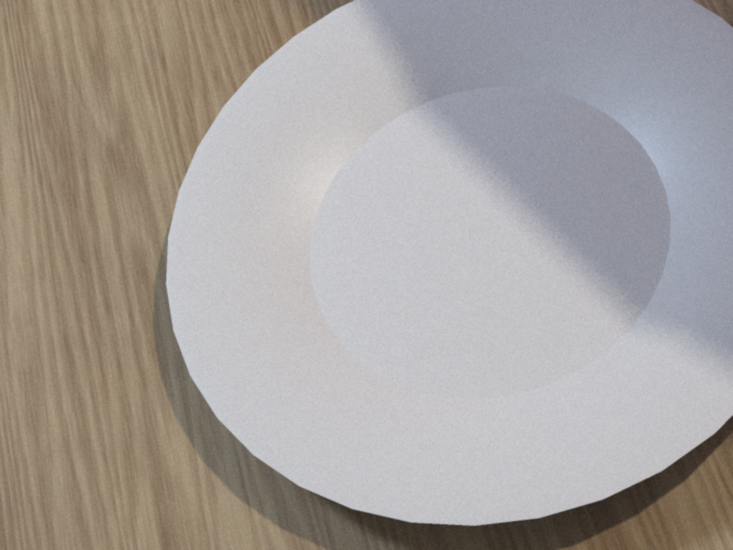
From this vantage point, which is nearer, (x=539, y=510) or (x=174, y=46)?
(x=539, y=510)

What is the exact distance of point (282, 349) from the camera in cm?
38.0

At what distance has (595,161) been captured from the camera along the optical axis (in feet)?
1.294

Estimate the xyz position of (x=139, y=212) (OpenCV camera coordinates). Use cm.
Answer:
(-6.9, -1.9, 42.8)

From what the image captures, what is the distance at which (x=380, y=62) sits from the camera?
1.383ft

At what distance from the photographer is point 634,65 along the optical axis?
1.312ft

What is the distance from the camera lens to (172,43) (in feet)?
1.509

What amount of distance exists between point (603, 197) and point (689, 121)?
3.1 cm

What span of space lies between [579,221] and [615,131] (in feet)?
0.101

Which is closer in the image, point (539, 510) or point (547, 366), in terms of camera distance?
point (539, 510)

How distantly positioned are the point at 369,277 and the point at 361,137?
0.157 feet

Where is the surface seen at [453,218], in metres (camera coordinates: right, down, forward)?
(0.024, -0.016, 0.396)

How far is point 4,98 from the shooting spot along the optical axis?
465 millimetres

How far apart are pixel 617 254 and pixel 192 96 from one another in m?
0.149

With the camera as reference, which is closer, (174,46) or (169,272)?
(169,272)

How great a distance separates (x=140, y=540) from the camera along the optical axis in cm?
37.3

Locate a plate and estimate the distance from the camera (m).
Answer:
(468, 253), 0.389 m

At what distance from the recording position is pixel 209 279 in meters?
0.393
